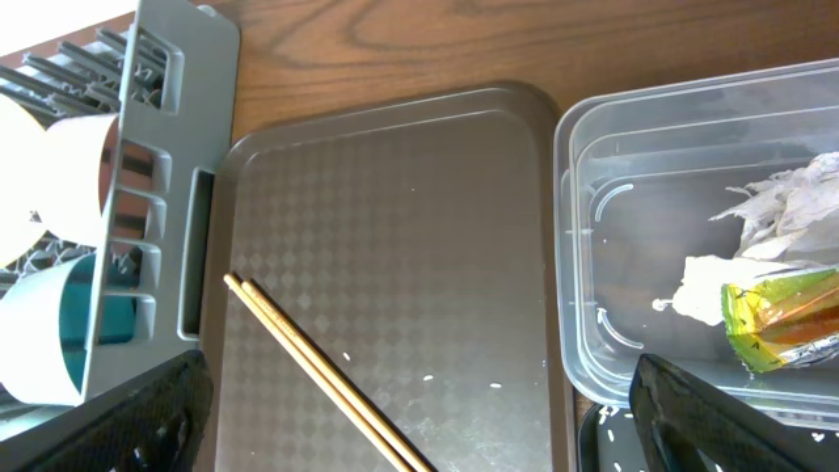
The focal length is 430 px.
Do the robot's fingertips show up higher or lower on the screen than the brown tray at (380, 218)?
The robot's fingertips are lower in the image.
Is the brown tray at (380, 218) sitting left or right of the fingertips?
Pretty sure it's left.
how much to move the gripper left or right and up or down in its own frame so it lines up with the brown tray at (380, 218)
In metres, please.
The gripper should go 0.029 m left and 0.056 m down.
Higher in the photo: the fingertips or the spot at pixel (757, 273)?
The spot at pixel (757, 273) is higher in the photo.
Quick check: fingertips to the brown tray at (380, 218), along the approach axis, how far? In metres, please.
0.236 m forward.
